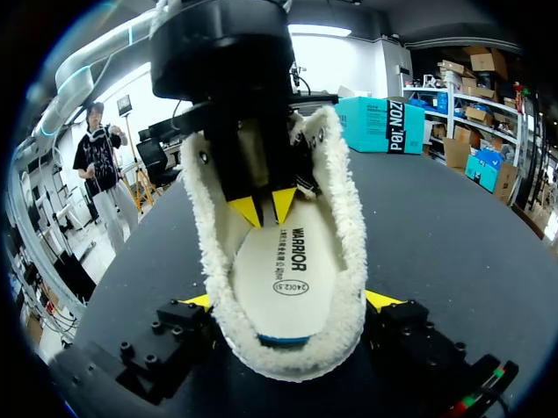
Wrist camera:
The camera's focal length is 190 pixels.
Is the surface at x=392, y=171 nearer to the camera than the surface at x=141, y=249, or the other way round?
Answer:
Between the surface at x=141, y=249 and the surface at x=392, y=171, the lens is nearest to the surface at x=141, y=249.
Calculate the distance from the surface at x=141, y=249 to the surface at x=390, y=281.
Answer:
The surface at x=141, y=249 and the surface at x=390, y=281 sit about 25.6 cm from each other.
Where along the depth axis is the surface at x=277, y=230, counting from the camera?
Answer:
In this image, the depth of the surface at x=277, y=230 is roughly 13.6 cm.
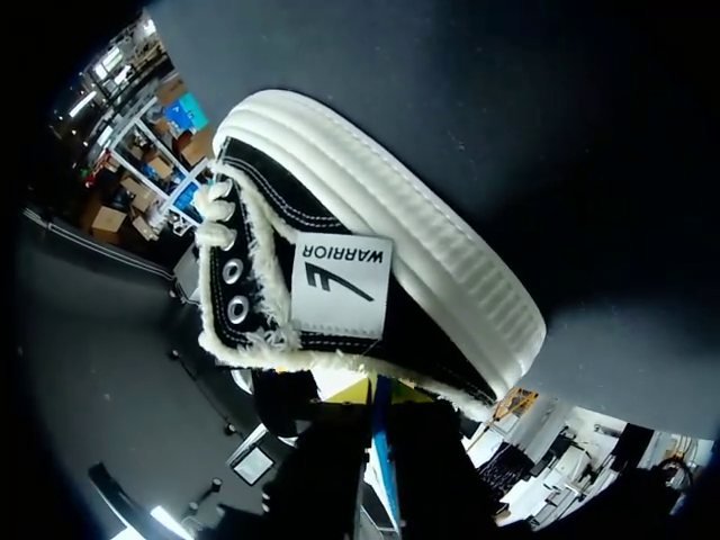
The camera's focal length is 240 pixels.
Calculate the distance from the surface at x=468, y=209 to the surface at x=270, y=182.
Answer:
The surface at x=468, y=209 and the surface at x=270, y=182 sit about 8.3 cm from each other.
Where along the depth axis is the surface at x=458, y=275, counting from the camera?
Answer:
In this image, the depth of the surface at x=458, y=275 is roughly 7.4 cm.
